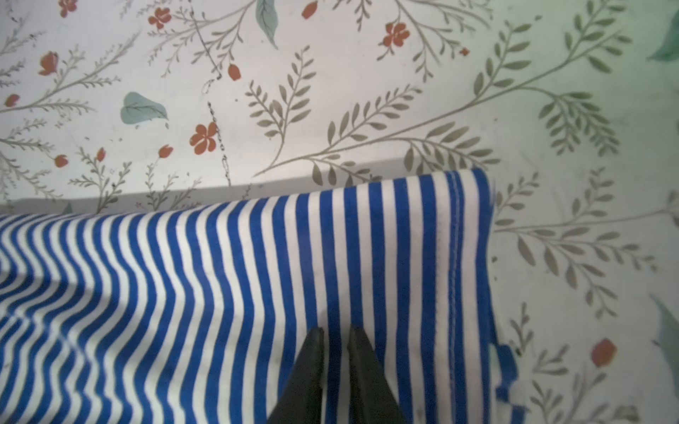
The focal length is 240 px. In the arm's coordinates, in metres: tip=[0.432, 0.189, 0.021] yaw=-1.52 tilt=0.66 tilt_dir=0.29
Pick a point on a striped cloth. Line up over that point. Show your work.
Striped cloth: pixel (159, 312)
Where the gripper would land: (335, 339)
Offset right in the picture: about -0.086 m
Offset up in the picture: about 0.007 m
Picture right, in the arm's axes = (cos(yaw), sin(yaw)) = (cos(-1.52), sin(-1.52)) = (0.051, -0.999)
Picture up, in the arm's axes = (-sin(yaw), cos(yaw)) = (0.999, 0.051)
Move = offset right * picture right + offset up * picture up = -0.086 * (0.051, -0.999) + 0.007 * (0.999, 0.051) = (0.003, 0.086) m
Target = tip + move = (0.432, 0.189) + (0.003, 0.086) = (0.435, 0.275) m
Distance to move = sqrt(0.003^2 + 0.086^2) = 0.086 m
Lined up to begin with (within 0.02 m)? 0.086 >= 0.02, so no
